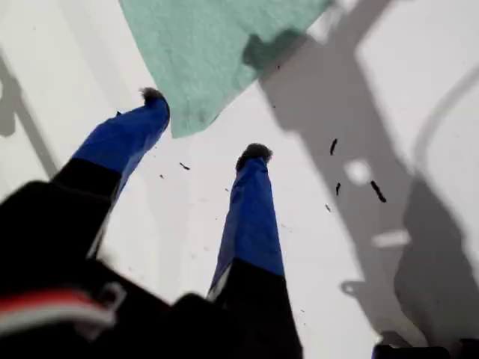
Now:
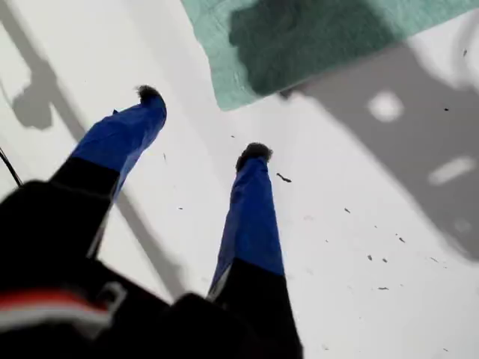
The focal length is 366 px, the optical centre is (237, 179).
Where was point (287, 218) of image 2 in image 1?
[189, 195]
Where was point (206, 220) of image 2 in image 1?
[130, 204]
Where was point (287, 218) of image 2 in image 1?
[189, 194]
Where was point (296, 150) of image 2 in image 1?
[193, 135]
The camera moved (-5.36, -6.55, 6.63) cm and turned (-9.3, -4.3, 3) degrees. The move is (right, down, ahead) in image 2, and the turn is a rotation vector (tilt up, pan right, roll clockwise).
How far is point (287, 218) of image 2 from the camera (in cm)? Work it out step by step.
Same point in image 1: (189, 195)
Lens distortion: small
Without the rotation = (189, 195) rotated by (9.3, 4.3, -3) degrees = (216, 137)
Disparity in y = 137 - 218 = -81 px
Pixels from centre = 137 - 179 = -42 px
Depth = (focal length × move down - pixels from centre × move ahead) / disparity = (366 × (-6.55) - (-42) × 6.63) / (-81) = (-2397.3 - (-278.46)) / (-81) = -2118.84 / (-81) = 26.2 cm
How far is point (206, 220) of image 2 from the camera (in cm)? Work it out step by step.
Same point in image 1: (130, 204)
Lens distortion: small
Without the rotation = (130, 204) rotated by (9.3, 4.3, -3) degrees = (159, 149)
Disparity in y = 149 - 220 = -71 px
Pixels from centre = 149 - 179 = -30 px
Depth = (focal length × move down - pixels from centre × move ahead) / disparity = (366 × (-6.55) - (-30) × 6.63) / (-71) = (-2397.3 - (-198.9)) / (-71) = -2198.4 / (-71) = 31.0 cm
